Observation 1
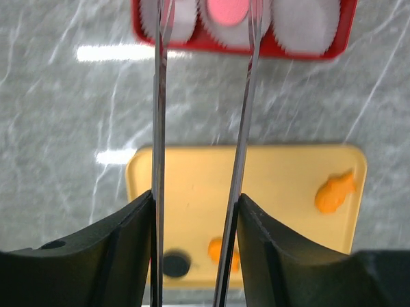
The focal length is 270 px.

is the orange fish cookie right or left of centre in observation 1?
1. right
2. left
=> 1. right
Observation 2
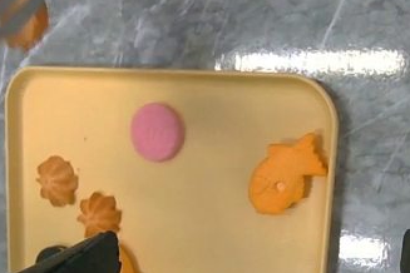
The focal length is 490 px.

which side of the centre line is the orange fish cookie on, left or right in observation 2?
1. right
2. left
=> 1. right
